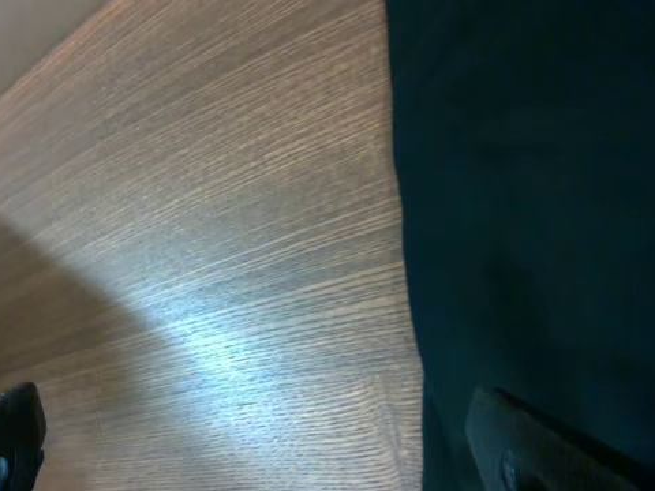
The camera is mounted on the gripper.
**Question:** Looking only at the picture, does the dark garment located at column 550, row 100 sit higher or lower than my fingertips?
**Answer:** Higher.

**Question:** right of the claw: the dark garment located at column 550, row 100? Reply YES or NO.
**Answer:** YES.

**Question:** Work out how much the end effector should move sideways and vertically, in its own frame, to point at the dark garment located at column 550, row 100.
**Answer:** 102 mm to the right, then 53 mm up.

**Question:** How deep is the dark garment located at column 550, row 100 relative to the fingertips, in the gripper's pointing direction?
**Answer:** 94 mm.

